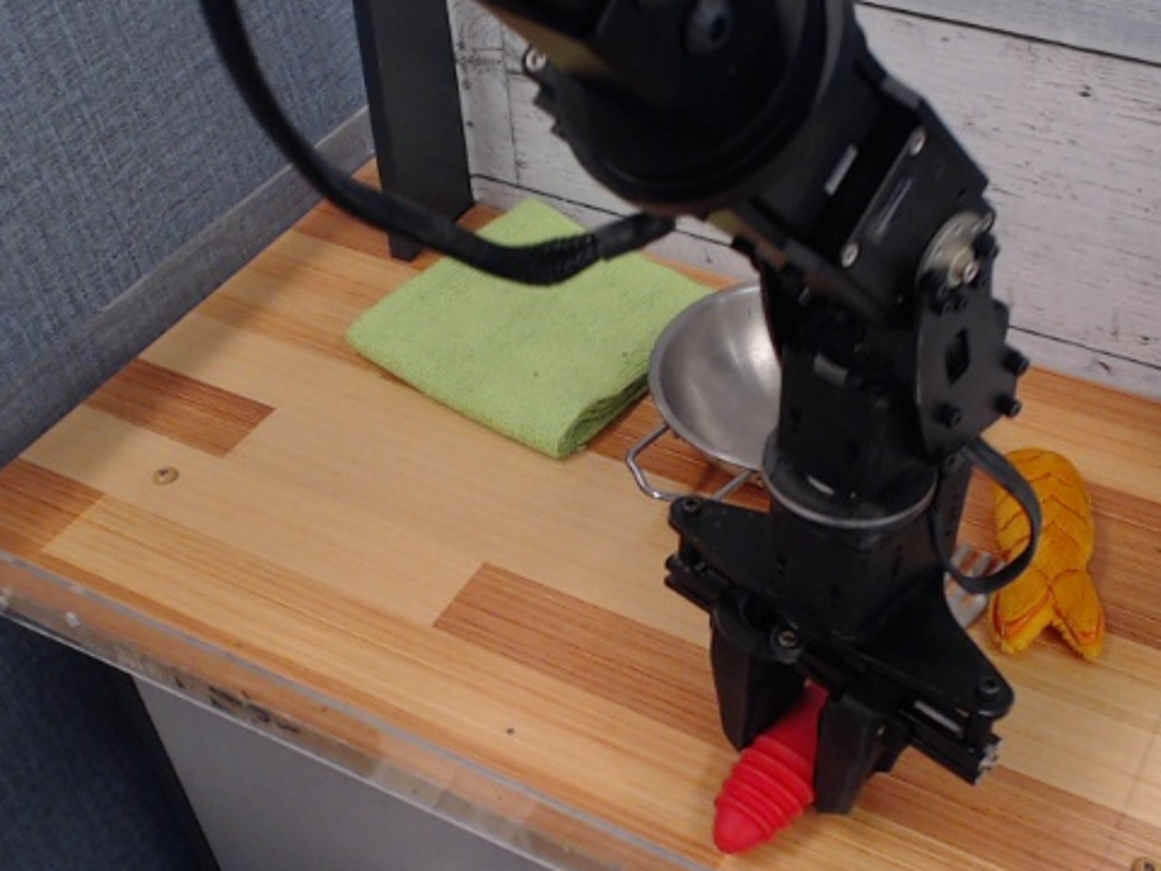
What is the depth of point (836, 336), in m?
0.315
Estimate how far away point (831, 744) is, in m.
0.376
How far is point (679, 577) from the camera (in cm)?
40.4
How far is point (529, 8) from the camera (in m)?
0.194
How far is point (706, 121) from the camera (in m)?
0.212
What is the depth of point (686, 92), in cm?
20.6
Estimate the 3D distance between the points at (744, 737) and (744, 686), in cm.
2.3
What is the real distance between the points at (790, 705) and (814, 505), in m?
0.111
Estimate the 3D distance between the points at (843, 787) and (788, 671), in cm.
3.9
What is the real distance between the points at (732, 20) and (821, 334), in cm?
11.7
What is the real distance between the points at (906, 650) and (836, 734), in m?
0.032
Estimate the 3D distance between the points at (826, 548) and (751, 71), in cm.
15.0
